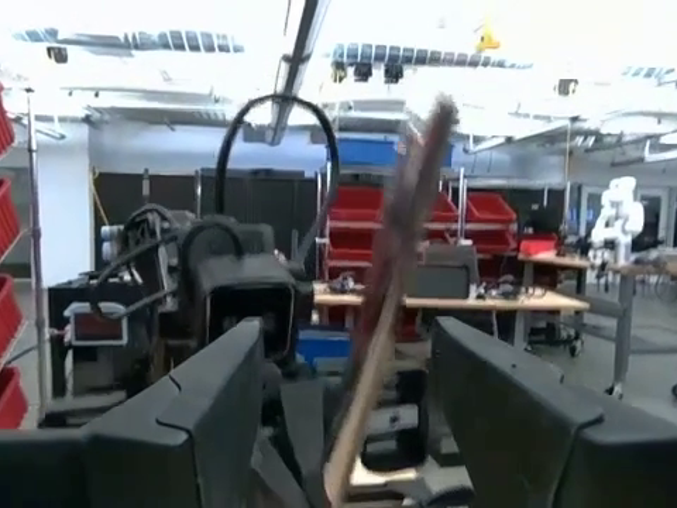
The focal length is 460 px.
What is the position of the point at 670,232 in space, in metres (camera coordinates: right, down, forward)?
(3.704, -0.244, 5.308)

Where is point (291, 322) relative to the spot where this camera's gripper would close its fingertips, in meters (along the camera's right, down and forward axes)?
(-0.028, 0.017, 0.128)

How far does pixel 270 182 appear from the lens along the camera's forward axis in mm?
4342

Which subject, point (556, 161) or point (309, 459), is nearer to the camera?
point (309, 459)

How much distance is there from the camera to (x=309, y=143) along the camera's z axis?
4.744 meters

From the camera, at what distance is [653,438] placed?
57mm

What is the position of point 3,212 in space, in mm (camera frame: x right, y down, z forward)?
(-1214, -151, 1548)

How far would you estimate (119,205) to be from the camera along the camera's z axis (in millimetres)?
4430

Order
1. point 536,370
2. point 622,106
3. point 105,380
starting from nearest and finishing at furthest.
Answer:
point 536,370, point 105,380, point 622,106

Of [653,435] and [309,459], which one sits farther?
[309,459]

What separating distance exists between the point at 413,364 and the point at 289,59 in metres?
3.176

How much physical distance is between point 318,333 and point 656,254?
2.483 meters

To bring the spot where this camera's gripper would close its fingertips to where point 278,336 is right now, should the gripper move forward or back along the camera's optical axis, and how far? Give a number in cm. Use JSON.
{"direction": "forward", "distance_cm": 12.7}

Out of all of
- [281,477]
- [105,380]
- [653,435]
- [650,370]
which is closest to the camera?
[653,435]

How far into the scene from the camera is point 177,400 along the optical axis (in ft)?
0.207

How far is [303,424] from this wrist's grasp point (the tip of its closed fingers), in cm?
9.7

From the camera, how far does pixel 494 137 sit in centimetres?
505.9

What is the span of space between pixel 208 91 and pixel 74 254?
6.927 feet

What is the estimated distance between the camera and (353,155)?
12.678ft

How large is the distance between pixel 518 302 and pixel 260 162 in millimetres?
2881

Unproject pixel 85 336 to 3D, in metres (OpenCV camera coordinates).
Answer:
(-1.363, 0.444, 2.336)

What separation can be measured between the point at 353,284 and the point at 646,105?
3854mm

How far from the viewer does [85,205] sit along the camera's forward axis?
437.0cm

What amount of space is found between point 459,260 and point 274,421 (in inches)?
133.36

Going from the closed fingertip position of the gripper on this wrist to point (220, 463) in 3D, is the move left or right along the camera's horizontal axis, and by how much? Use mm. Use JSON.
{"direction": "left", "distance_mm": 21}

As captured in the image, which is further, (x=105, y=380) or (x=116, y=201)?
(x=116, y=201)

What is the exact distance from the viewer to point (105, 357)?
8.059ft
